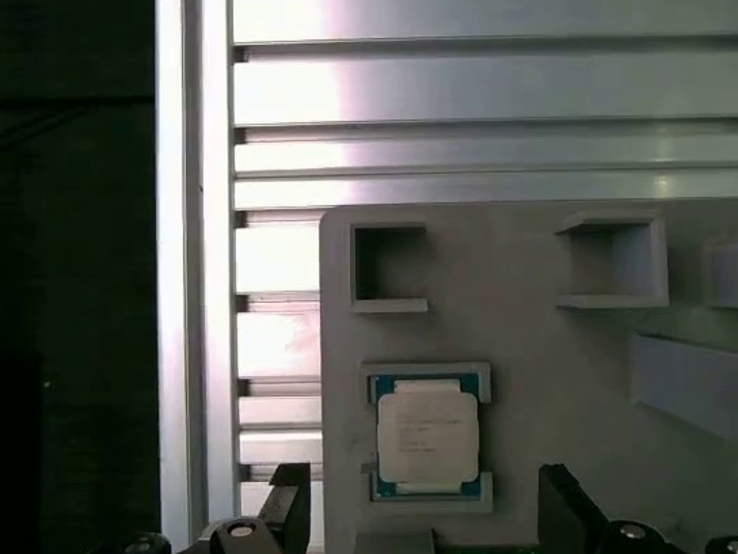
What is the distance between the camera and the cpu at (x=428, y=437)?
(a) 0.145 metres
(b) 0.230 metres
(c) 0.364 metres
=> b
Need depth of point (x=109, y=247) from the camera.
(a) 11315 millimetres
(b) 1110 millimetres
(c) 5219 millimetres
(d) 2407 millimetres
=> b
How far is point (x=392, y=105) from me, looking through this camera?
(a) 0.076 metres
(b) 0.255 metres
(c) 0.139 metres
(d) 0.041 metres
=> b
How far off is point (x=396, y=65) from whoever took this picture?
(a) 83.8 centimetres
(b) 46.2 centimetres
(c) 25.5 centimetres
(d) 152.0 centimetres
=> c
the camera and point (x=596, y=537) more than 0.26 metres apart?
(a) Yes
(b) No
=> b
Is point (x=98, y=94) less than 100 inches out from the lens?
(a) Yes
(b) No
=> a
